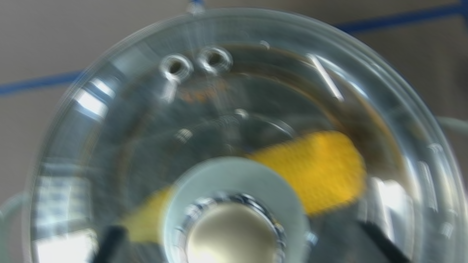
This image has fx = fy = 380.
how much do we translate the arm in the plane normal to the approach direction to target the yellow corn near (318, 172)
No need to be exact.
right by 6 cm and up by 0 cm
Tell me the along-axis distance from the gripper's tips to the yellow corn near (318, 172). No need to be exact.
approx. 8 cm
